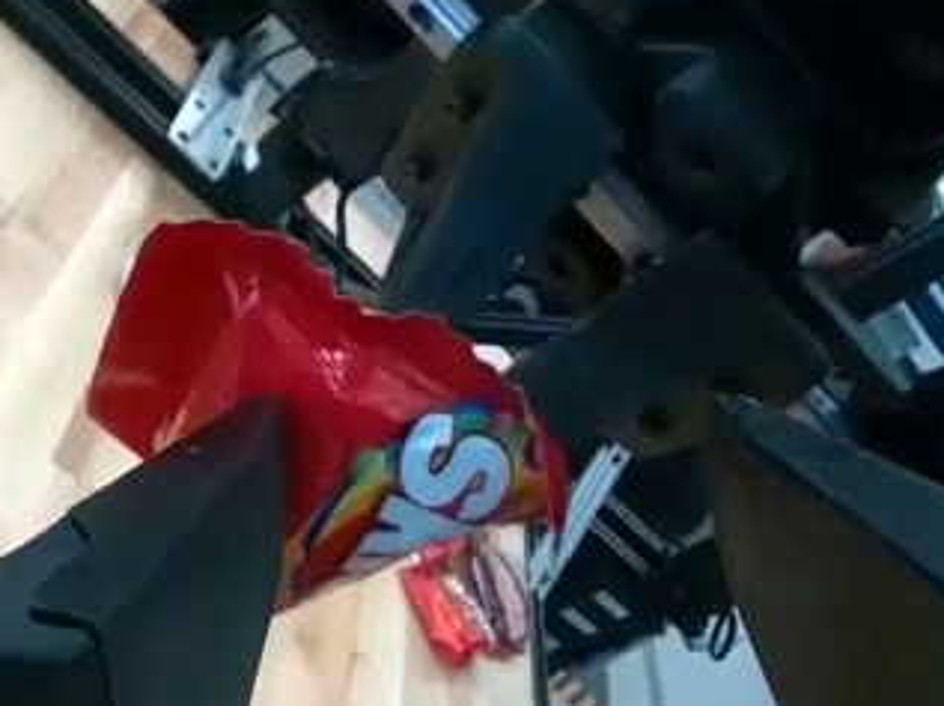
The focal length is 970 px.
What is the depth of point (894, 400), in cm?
15.5
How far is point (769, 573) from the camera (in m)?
0.091
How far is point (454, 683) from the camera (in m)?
0.638
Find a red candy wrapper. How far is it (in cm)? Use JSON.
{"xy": [427, 457], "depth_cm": 11.3}
